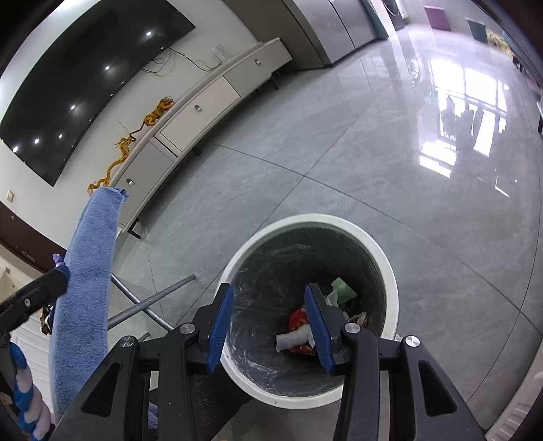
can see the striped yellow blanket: NO.
bin (x, y): (x=390, y=271)
the spot at pixel (x=193, y=79) / the spot at pixel (x=438, y=224) distance: 1.708 m.
the trash located at (x=299, y=322) camera depth: 0.347 m.
